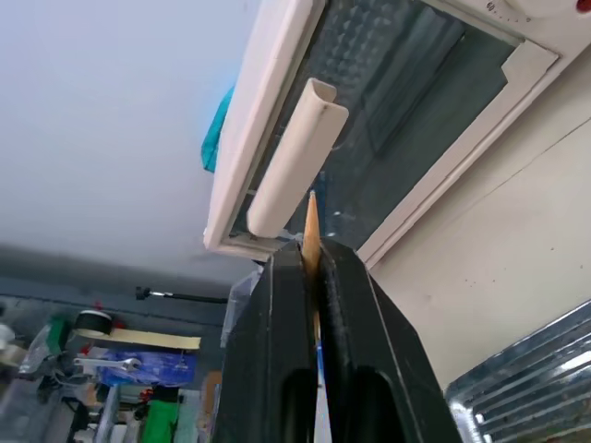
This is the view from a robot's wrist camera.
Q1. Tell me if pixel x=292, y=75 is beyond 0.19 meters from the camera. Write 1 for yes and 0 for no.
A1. 1

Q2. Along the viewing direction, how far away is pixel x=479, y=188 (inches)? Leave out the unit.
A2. 12.1

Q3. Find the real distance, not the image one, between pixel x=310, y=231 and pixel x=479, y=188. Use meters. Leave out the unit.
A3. 0.270

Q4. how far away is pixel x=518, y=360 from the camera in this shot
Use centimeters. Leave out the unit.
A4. 23.3

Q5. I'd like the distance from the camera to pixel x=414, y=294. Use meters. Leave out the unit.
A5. 0.355

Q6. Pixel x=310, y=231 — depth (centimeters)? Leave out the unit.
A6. 8.8

